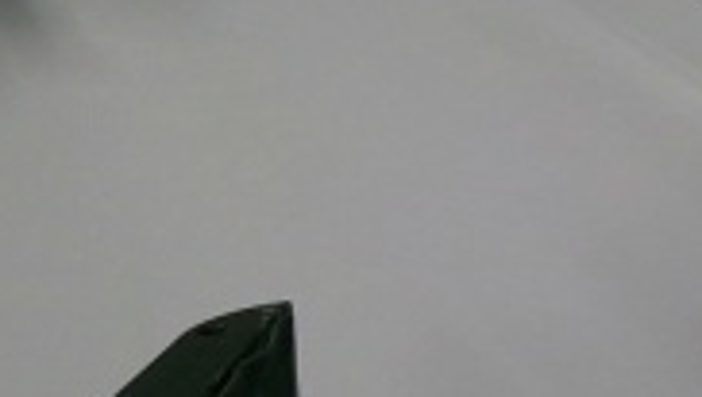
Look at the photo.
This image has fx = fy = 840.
**I'd like to know the distance between point (109, 175) and point (125, 237). In mm, please.**
~34 mm.

**Less than 500 mm between the lens and point (48, 71)? Answer yes or no.**
Yes.

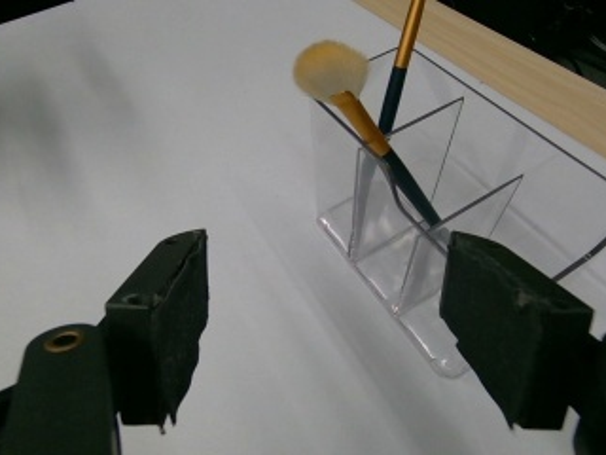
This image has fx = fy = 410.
**I'd like to know the distance between point (74, 277) and point (84, 275). In mm, please.**
~6 mm.

**Less than 200 mm between the lens and point (84, 275)? Answer yes or no.**
No.

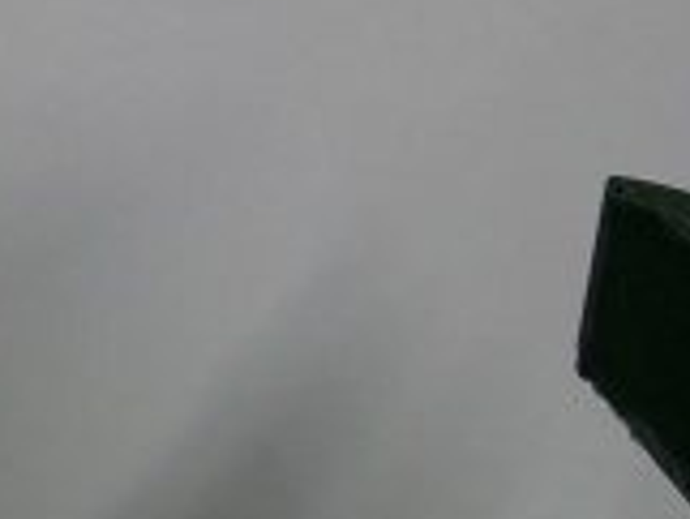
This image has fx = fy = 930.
**I'd like to know the distance between point (353, 375) and point (585, 6). In mm, please.**
~129 mm.

**Less than 400 mm between the lens and point (670, 96)? Answer yes or no.**
Yes.

